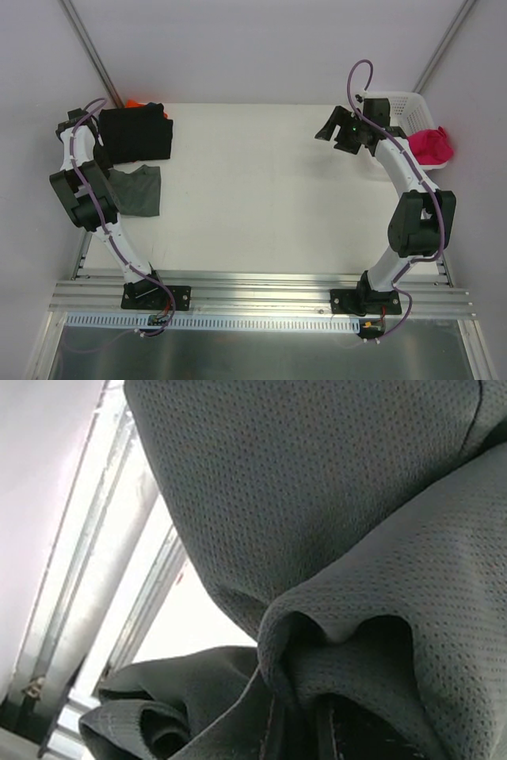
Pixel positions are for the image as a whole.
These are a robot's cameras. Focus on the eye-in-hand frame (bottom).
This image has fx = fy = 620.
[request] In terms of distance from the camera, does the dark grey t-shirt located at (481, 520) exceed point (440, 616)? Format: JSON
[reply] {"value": true}
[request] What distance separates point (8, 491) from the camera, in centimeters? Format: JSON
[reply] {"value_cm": 21.1}
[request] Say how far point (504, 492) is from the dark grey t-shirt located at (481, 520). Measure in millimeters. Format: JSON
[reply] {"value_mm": 16}
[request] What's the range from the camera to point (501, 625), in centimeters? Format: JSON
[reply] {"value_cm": 11.9}
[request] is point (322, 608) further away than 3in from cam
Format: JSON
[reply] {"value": true}
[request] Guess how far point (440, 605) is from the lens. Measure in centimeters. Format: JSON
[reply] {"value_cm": 11.4}
